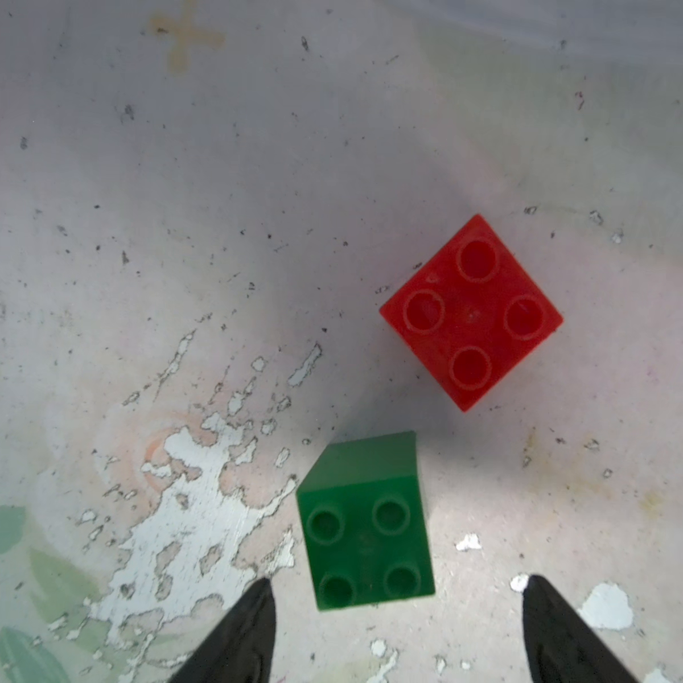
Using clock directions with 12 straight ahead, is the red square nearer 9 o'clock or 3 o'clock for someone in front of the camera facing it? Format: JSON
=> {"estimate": "9 o'clock"}
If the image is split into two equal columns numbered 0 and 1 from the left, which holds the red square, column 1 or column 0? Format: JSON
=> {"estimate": "column 1"}
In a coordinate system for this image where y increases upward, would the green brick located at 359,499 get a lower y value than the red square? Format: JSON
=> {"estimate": "yes"}
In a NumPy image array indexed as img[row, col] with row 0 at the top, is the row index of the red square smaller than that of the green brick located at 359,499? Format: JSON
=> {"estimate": "yes"}
